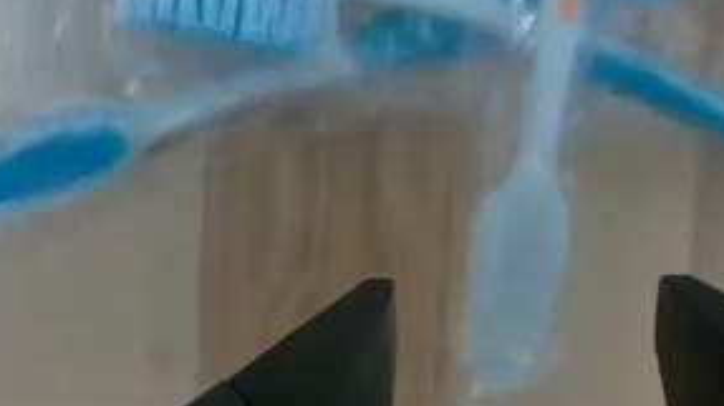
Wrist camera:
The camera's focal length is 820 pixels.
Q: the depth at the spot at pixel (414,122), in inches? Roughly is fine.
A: I'd estimate 5 inches.
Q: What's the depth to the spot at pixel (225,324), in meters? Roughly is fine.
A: 0.13 meters.
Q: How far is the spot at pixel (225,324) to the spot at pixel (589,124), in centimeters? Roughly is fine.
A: My estimate is 7 centimeters.
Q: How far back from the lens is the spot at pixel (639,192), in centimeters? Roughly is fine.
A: Close to 15 centimeters.
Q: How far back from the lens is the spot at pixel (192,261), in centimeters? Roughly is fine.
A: It's about 13 centimeters away.
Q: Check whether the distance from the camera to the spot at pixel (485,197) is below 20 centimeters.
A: Yes.
